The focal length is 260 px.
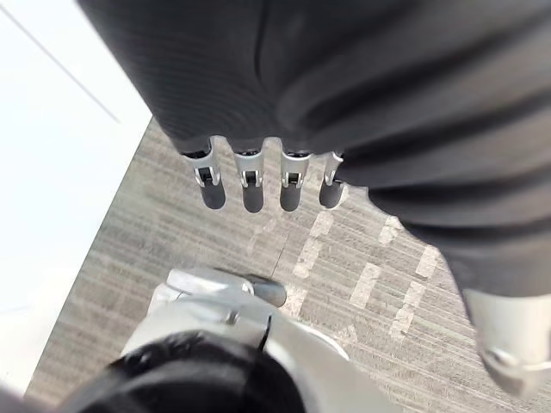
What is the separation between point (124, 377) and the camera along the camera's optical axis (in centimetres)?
11.7

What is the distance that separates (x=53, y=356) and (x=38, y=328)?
0.068 meters

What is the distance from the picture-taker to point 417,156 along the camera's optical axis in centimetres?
6.2

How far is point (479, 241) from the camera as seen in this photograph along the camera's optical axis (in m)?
0.077

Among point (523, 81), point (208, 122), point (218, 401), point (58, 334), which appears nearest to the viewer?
point (523, 81)

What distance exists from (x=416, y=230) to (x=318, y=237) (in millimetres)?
536

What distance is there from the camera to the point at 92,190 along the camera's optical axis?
1.666 ft

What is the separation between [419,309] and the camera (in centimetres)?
61.6

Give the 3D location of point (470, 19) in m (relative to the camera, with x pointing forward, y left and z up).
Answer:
(0.046, -0.033, 0.035)

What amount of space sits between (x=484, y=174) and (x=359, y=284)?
23.14 inches

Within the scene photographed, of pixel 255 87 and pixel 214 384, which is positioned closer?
pixel 255 87

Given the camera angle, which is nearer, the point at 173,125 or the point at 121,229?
the point at 173,125

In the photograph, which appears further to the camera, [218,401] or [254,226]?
[254,226]

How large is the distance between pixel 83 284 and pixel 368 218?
65.4 cm

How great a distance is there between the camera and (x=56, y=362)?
0.543 metres

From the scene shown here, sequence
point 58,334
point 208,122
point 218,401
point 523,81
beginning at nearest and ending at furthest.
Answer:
point 523,81, point 208,122, point 218,401, point 58,334

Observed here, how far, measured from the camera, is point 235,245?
592mm

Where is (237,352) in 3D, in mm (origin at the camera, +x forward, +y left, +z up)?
(136, 24, -72)

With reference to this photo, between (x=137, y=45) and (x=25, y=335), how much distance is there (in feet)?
2.353

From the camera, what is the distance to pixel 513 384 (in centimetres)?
10.4

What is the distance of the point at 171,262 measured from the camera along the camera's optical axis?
0.577 m

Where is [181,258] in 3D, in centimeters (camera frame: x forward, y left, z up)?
(57.9, 22.6, -9.8)

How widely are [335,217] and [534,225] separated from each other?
0.550 metres
